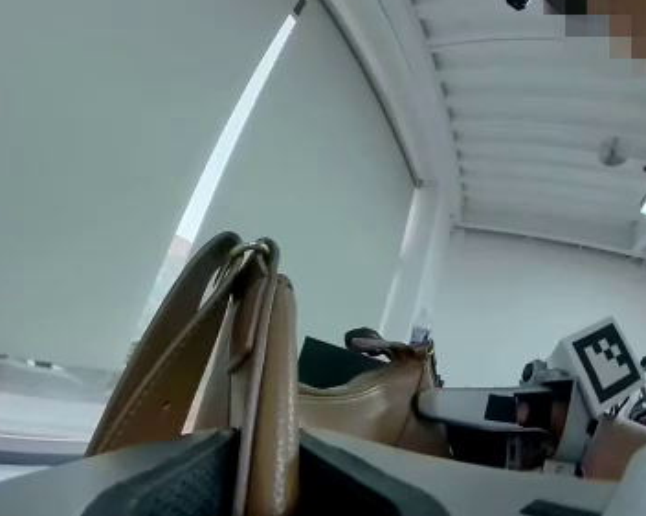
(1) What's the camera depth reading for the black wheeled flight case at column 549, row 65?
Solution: I can't tell, because I don't see any black wheeled flight case.
(2) From where this photo was taken, how far away is point column 468, row 76?
Solution: Looks like 1.73 metres.
